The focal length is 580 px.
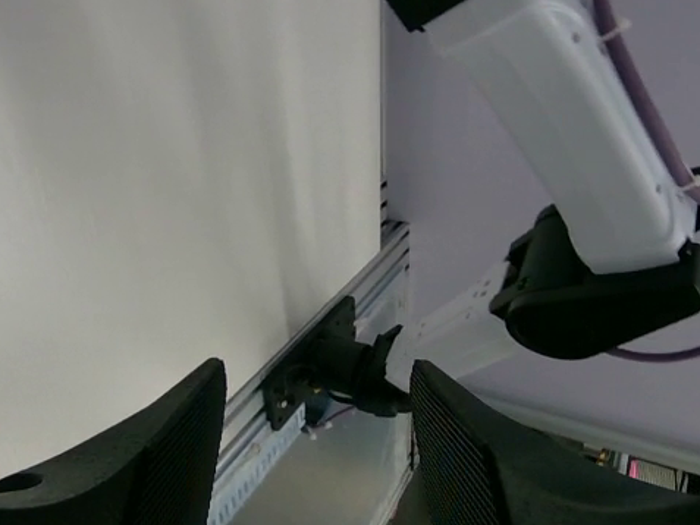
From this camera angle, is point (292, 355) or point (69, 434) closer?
point (69, 434)

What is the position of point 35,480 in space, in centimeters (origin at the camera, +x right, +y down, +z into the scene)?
(-3.9, 2.7, 6.8)

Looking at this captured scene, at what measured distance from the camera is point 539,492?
0.206 ft

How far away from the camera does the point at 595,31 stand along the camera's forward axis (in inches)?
10.72

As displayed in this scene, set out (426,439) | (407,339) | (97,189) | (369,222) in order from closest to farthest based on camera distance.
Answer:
(426,439), (97,189), (407,339), (369,222)

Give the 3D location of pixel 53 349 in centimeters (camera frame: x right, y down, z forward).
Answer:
(-18.5, 5.4, 34.9)

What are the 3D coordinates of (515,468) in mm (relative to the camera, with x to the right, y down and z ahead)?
(22, 27, 75)

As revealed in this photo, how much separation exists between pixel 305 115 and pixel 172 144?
0.192 meters

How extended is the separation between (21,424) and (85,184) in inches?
5.99

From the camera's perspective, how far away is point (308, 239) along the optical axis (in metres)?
0.628

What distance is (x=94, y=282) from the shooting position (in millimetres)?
370

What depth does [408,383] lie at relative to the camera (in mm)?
556

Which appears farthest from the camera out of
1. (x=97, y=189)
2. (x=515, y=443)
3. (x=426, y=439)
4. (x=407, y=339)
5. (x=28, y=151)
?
(x=407, y=339)

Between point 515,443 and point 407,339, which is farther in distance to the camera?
point 407,339

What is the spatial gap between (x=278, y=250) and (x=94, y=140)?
0.244 metres

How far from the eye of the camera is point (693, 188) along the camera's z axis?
12.66 inches

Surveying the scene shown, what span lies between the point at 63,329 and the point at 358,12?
467 millimetres

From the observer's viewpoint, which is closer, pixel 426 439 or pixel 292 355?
pixel 426 439

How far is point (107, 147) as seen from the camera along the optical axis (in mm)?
364

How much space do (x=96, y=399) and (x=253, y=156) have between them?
0.792 ft

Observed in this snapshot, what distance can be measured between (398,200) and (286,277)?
35.1 centimetres

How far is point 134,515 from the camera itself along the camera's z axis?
73mm

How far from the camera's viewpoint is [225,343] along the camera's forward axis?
51.7 cm
